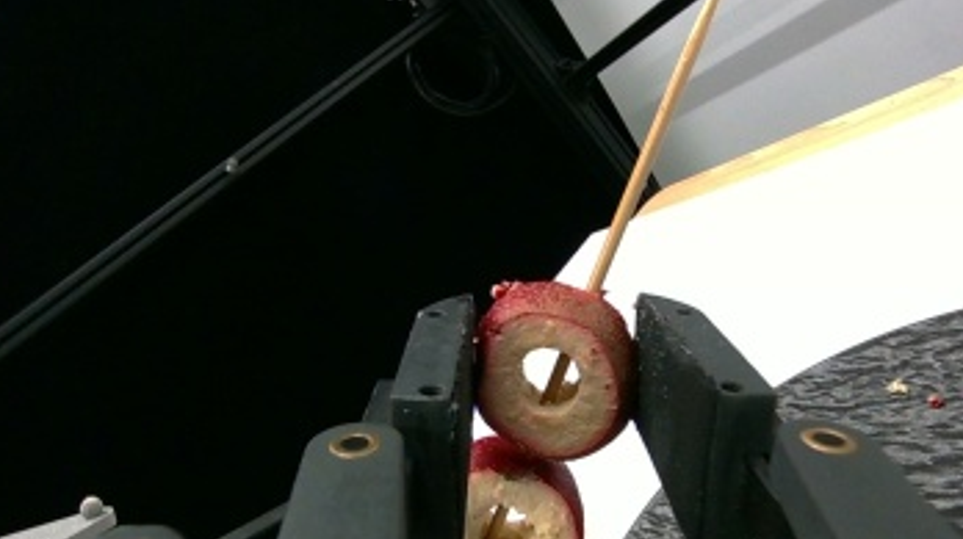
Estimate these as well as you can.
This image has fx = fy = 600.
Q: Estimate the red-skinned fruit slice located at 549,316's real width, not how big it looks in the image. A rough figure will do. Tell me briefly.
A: 2 cm
